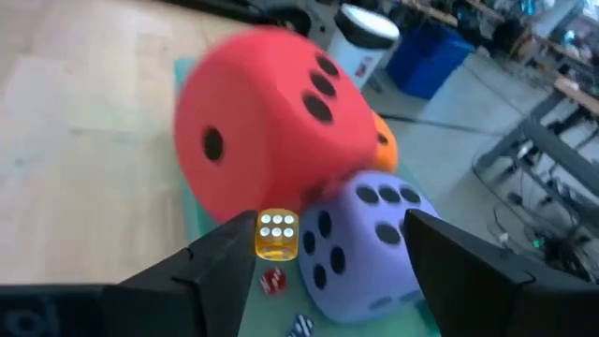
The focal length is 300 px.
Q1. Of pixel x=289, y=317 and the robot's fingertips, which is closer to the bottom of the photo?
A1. Pixel x=289, y=317.

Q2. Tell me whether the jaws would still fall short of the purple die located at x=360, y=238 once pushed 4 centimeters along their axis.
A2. Yes.

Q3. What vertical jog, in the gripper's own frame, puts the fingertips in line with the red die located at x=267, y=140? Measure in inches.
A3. up: 1.0

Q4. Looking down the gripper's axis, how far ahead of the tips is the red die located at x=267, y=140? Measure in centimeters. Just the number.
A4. 2.2

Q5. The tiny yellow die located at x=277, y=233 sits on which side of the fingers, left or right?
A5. left

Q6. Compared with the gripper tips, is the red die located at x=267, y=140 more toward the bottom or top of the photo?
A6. Top.

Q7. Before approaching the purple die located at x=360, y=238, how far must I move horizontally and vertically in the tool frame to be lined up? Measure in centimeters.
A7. right: 2.4, down: 4.2

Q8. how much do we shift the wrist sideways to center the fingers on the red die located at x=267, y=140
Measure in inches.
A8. left: 1.0

